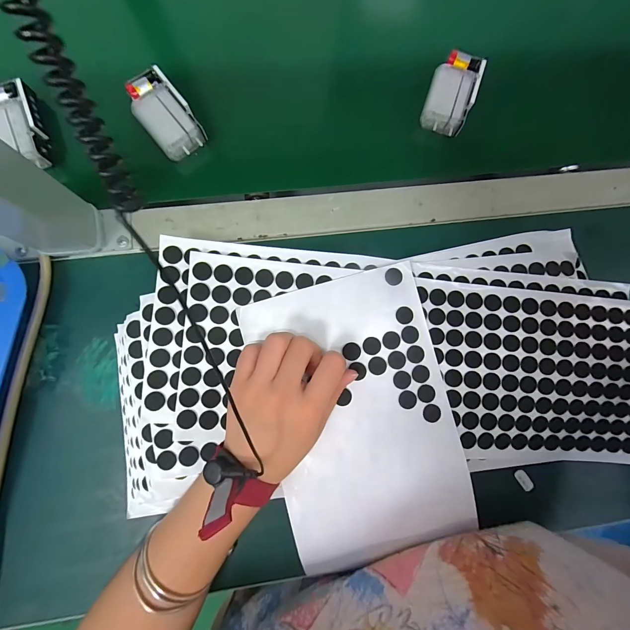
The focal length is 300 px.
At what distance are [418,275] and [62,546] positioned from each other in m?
0.38

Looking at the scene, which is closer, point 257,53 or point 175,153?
point 175,153

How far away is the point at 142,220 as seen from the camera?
0.28 meters

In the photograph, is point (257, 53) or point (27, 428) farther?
point (257, 53)

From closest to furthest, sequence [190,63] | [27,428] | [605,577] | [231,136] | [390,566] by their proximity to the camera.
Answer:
[605,577], [390,566], [27,428], [190,63], [231,136]

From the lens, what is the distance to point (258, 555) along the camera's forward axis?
0.26m

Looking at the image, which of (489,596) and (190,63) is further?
(190,63)

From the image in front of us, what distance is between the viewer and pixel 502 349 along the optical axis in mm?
262

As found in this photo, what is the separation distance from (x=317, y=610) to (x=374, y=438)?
12.2 centimetres

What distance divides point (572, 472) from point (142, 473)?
38.4 centimetres

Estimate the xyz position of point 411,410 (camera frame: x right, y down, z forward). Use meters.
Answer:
(0.079, 0.078, 0.249)

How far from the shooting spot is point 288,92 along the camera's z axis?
0.71 m

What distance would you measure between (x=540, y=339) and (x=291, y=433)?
9.00 inches

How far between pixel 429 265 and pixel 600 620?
0.782ft

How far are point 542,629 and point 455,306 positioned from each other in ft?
0.68

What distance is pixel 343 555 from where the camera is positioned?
0.24m

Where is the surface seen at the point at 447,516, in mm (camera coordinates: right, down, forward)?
(110, 168, 252)

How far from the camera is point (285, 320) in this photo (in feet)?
0.82

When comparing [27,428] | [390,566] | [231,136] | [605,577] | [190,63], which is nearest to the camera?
[605,577]

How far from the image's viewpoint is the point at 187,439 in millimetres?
242

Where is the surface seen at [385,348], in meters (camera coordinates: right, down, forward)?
(0.058, 0.028, 0.249)

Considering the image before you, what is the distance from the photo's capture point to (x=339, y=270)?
0.845ft

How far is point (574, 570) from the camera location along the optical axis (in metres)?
0.19
